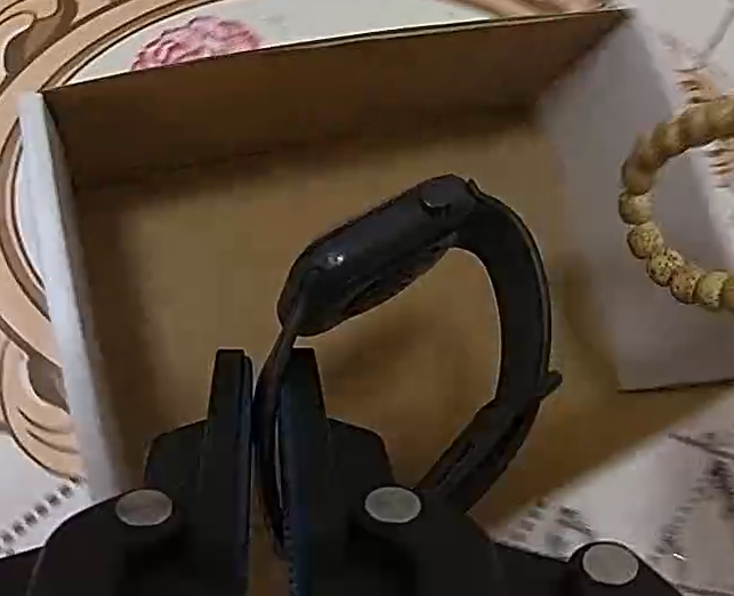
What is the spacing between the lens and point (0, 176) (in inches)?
7.58

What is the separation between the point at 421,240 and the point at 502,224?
1.8 centimetres

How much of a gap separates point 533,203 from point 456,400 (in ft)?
0.246

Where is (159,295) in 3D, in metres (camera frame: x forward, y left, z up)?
(0.201, 0.061, 0.000)

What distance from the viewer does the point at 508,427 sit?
0.443 ft

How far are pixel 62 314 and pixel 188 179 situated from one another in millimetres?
88

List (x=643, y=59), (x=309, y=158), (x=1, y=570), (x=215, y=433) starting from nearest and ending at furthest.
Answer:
(x=1, y=570)
(x=215, y=433)
(x=643, y=59)
(x=309, y=158)

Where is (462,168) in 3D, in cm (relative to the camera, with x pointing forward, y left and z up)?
(23.7, -3.3, 4.4)

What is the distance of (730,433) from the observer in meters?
0.264

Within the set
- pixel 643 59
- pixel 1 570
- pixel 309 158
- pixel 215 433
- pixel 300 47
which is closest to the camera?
pixel 1 570

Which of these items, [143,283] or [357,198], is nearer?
[143,283]

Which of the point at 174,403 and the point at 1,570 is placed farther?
the point at 174,403

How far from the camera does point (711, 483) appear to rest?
0.258 m

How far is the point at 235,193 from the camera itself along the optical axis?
213 mm

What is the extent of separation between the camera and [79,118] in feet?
0.506

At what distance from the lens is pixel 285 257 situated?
8.47 inches

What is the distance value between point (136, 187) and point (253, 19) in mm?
75

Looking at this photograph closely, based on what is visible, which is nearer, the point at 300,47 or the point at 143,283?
the point at 300,47

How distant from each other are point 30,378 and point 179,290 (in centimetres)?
5.2

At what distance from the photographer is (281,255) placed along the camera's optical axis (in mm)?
215

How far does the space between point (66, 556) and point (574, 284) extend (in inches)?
8.22

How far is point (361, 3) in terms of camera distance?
0.791 feet

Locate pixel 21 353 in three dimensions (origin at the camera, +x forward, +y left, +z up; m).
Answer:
(0.188, 0.100, -0.019)
